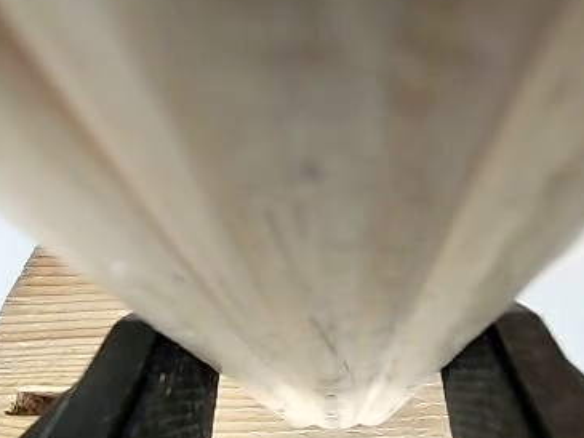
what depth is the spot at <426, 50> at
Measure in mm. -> 38 mm.
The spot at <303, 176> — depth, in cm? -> 4.6 cm.
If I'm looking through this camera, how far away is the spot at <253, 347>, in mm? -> 70 mm.
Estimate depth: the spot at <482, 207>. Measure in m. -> 0.050 m.
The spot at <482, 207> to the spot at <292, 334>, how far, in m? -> 0.031 m.
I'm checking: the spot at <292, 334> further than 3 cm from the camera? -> Yes.
